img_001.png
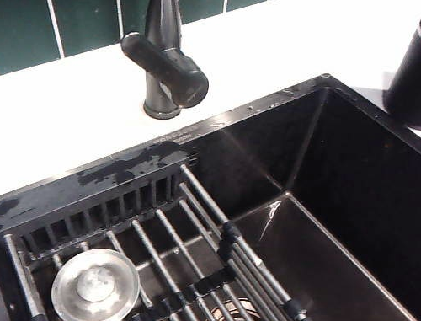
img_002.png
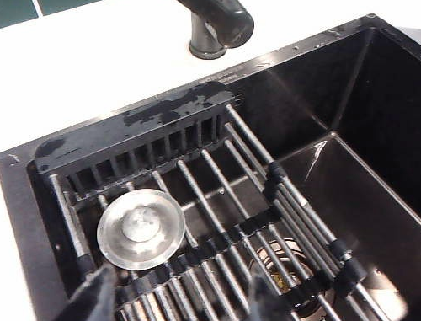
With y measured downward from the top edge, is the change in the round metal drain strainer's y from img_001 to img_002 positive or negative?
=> negative
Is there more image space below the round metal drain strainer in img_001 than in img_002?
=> no
